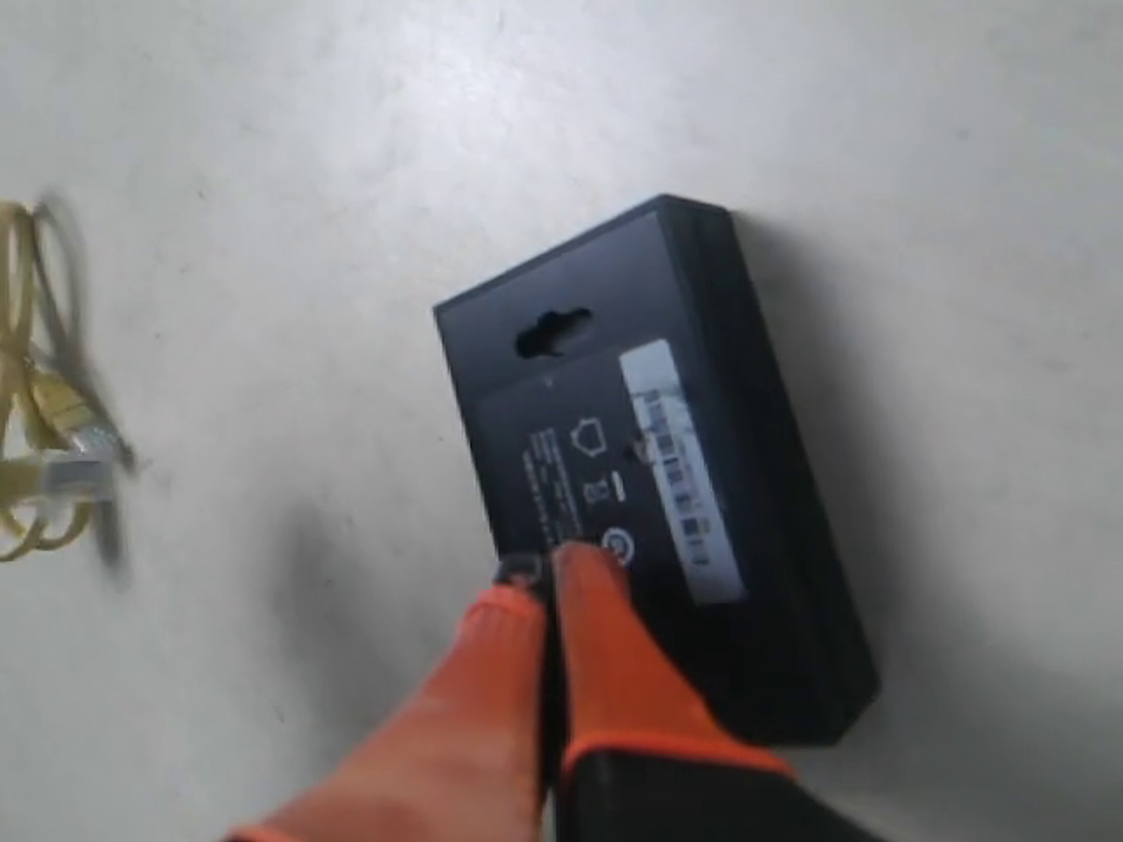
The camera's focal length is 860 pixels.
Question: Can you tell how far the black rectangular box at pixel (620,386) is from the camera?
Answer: ~131 mm

